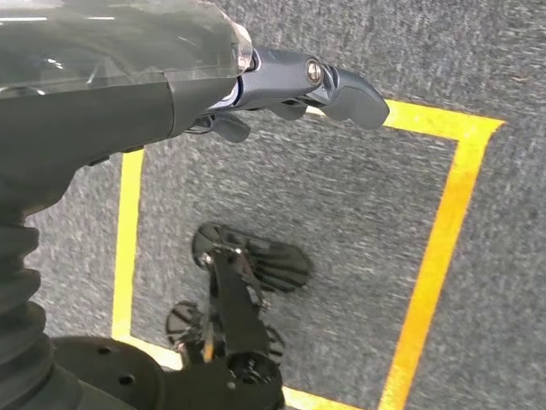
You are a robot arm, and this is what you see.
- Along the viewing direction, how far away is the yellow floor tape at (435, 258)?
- 38.3 cm
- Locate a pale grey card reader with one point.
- no pale grey card reader in this image
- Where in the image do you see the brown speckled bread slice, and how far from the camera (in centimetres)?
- can't see any brown speckled bread slice
